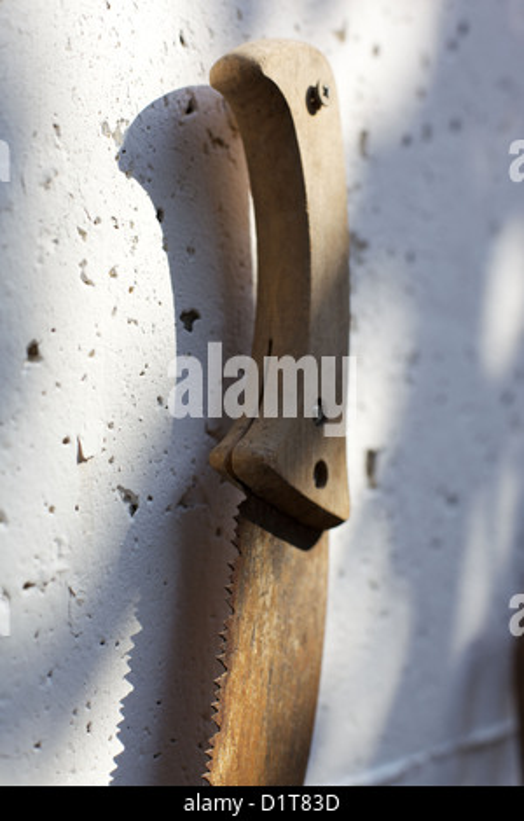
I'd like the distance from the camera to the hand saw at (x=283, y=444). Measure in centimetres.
39.6
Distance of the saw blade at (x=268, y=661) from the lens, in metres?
0.401
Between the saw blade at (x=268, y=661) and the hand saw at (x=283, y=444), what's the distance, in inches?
2.4
